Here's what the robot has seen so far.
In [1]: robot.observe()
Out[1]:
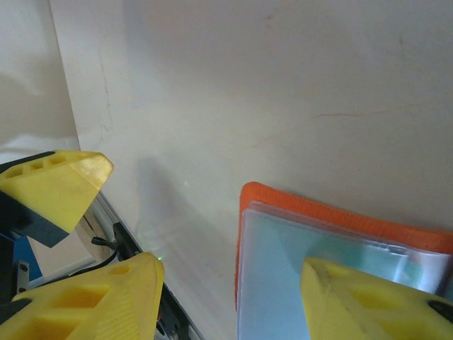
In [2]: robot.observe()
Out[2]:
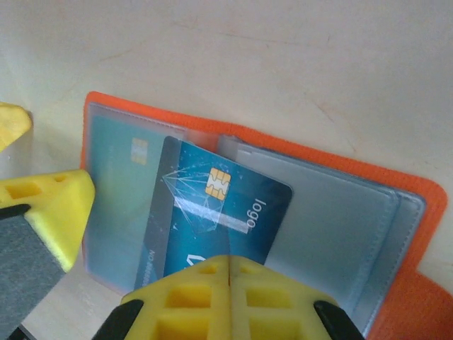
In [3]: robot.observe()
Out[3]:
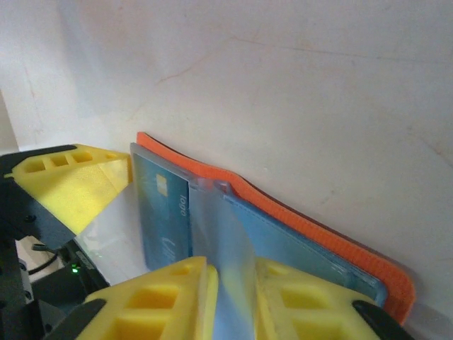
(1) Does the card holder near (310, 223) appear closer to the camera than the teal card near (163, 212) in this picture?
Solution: Yes.
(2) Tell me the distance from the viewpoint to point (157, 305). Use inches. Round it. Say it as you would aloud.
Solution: Three inches.
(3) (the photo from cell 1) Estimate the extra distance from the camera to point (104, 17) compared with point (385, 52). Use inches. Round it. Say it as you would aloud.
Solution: Seven inches.
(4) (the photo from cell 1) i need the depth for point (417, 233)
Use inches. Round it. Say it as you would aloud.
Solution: Three inches.
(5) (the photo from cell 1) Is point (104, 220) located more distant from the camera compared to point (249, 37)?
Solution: Yes.
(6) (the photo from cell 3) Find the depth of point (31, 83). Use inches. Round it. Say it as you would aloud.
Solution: Twelve inches.
